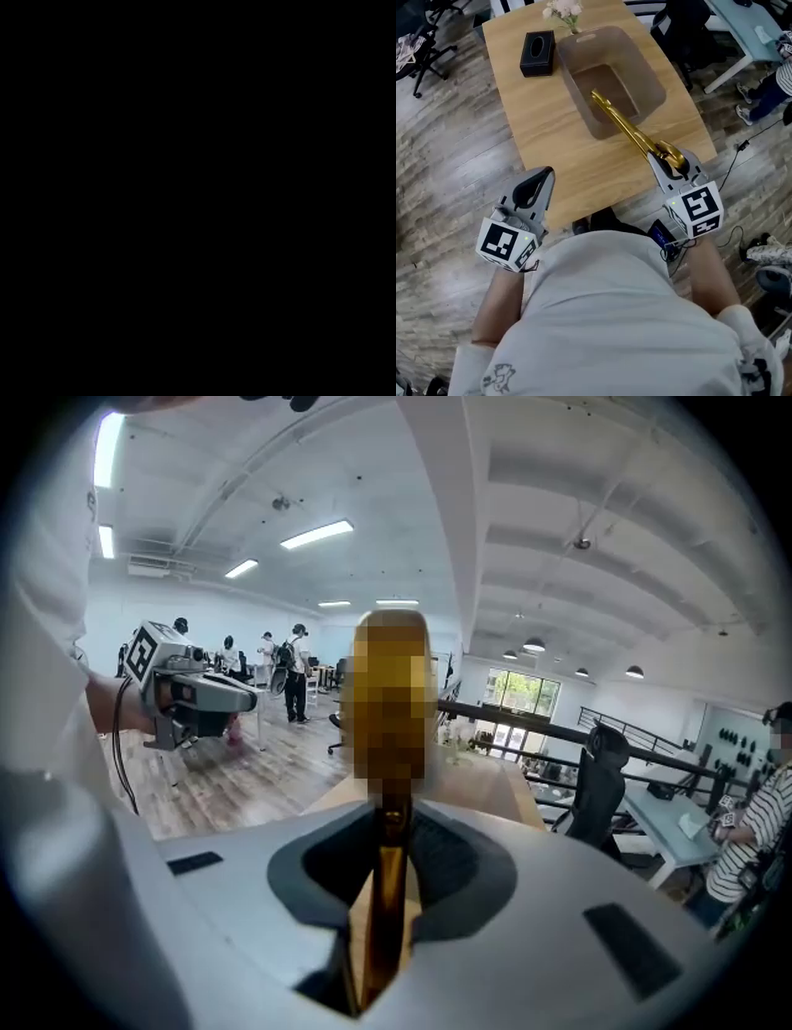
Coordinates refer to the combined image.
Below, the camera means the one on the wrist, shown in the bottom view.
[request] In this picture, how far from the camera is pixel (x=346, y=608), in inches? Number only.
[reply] 211.3
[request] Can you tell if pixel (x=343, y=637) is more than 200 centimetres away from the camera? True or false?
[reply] True.
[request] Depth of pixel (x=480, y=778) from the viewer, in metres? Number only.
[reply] 0.530
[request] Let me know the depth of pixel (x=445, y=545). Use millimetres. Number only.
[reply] 2829
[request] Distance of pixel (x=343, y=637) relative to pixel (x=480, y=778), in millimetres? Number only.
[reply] 5814
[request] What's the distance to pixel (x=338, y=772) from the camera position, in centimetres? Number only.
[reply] 193.3
